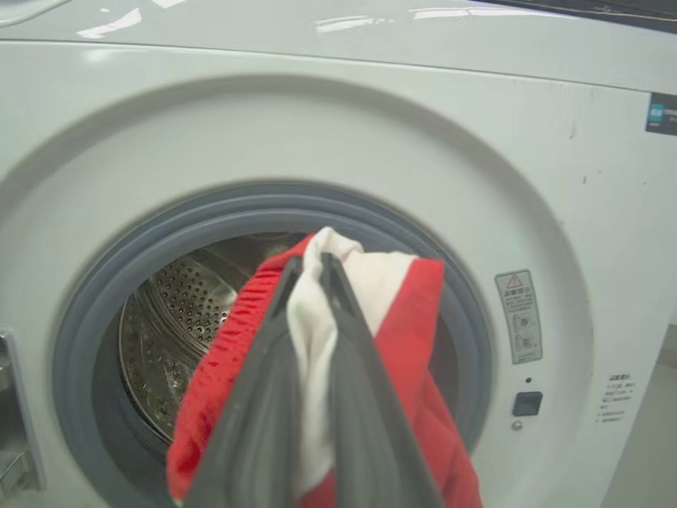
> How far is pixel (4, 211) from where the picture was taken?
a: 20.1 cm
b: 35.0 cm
a: 20.1 cm
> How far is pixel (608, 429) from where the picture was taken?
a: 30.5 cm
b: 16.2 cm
a: 30.5 cm
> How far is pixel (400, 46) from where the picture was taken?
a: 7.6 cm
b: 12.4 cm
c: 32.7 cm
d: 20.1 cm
d: 20.1 cm
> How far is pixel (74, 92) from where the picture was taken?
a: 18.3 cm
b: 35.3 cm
a: 18.3 cm
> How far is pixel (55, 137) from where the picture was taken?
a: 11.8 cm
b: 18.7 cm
b: 18.7 cm
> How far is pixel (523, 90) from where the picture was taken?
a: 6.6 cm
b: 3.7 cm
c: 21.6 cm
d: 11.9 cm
c: 21.6 cm
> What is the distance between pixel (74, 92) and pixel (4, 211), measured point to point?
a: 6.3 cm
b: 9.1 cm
b: 9.1 cm
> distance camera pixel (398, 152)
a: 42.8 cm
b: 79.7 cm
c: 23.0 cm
c: 23.0 cm
